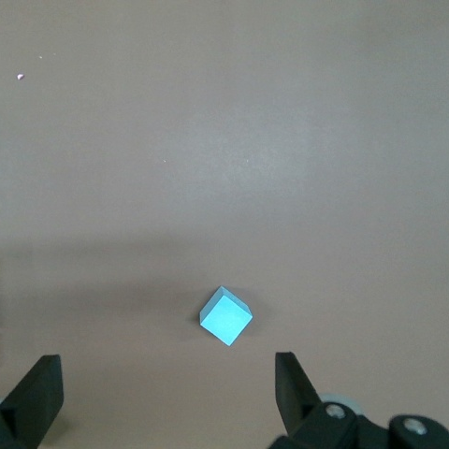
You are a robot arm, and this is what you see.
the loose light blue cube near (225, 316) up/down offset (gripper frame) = down by 12.7 cm
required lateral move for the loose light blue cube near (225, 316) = right
